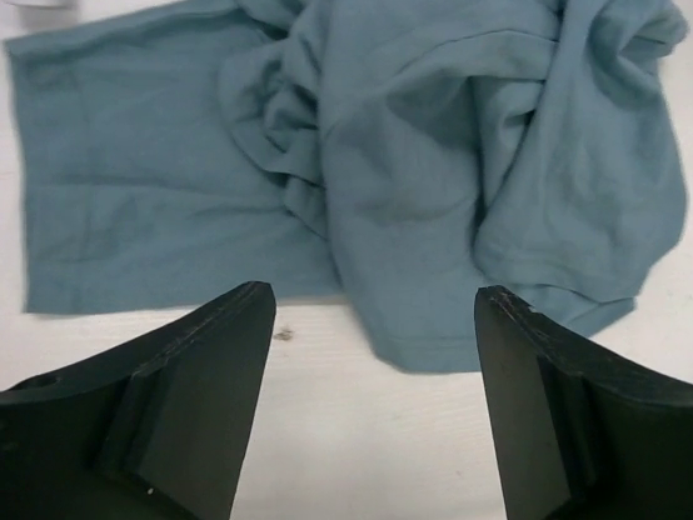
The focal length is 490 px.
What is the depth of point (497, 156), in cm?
25.8
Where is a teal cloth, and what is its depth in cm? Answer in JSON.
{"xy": [404, 123], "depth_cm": 24.1}
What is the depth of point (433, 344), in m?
0.314
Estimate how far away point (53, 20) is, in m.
0.276
